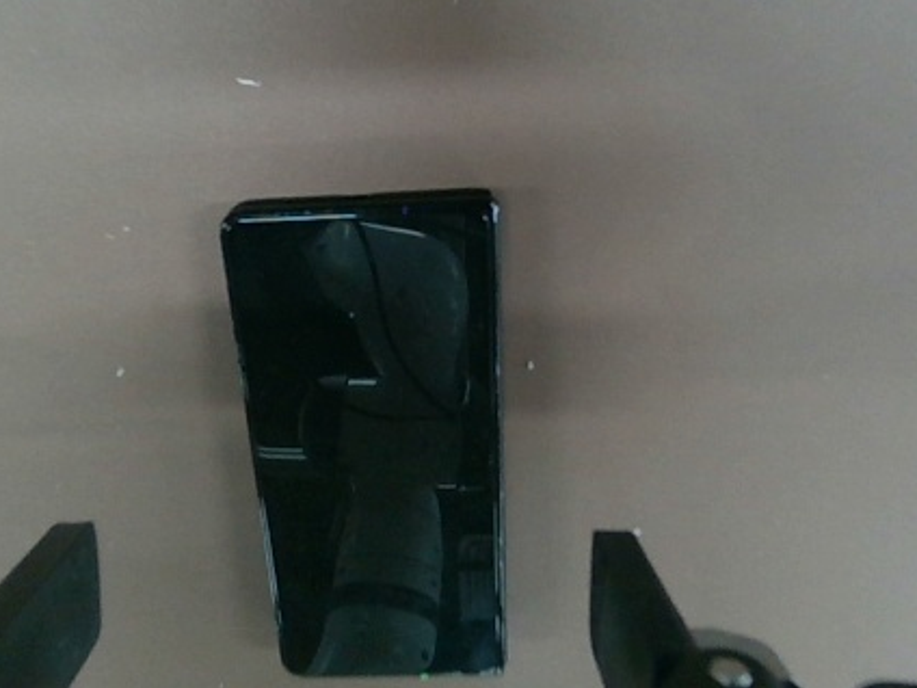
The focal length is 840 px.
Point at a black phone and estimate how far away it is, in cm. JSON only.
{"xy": [362, 295], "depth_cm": 21.6}
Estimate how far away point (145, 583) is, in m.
0.267
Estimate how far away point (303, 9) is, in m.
0.204
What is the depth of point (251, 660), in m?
0.278
